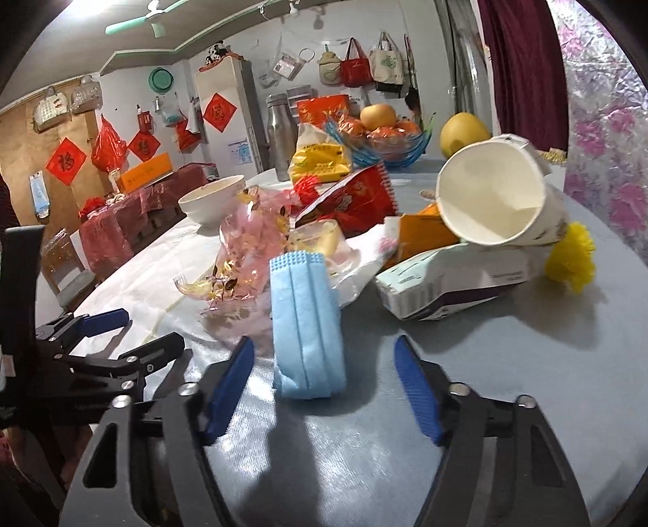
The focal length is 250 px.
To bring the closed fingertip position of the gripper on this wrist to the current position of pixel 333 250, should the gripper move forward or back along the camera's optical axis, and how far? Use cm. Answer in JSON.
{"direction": "forward", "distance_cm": 5.2}

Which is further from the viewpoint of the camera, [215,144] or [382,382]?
[215,144]

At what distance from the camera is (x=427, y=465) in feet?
0.26

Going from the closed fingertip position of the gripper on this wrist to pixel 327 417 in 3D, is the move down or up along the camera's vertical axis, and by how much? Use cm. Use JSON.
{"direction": "down", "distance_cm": 3.2}

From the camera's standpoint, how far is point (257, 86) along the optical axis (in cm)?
194.5

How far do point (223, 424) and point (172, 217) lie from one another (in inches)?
70.60

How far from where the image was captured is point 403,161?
0.48 meters

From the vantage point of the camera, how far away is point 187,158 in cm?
240.3

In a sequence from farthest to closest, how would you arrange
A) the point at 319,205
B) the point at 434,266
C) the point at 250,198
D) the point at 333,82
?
the point at 333,82 > the point at 319,205 > the point at 250,198 > the point at 434,266

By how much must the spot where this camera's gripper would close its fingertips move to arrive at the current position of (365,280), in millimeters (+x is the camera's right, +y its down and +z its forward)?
(24, -34, 23)

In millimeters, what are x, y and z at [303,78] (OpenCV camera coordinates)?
(-217, -1910, 1858)

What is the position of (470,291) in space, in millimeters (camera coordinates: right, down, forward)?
(85, 9, 129)

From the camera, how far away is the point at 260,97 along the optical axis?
2019 mm

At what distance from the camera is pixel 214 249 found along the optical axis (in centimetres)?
29.9

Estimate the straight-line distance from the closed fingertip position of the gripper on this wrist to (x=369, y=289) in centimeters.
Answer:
6.6

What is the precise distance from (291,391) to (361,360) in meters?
0.04

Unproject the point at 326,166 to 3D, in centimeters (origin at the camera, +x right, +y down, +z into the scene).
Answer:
(0.2, -21.7, 46.0)

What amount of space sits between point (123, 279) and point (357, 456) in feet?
1.22

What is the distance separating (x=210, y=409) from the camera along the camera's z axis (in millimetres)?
65

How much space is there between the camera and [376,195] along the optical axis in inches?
9.00

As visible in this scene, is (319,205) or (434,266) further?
(319,205)

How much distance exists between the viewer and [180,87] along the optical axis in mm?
1886

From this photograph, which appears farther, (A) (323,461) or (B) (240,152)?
(B) (240,152)

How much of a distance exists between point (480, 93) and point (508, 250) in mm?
1708

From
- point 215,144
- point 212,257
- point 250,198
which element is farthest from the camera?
point 215,144

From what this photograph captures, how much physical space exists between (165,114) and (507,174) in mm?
3121

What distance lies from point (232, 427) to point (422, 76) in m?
2.35
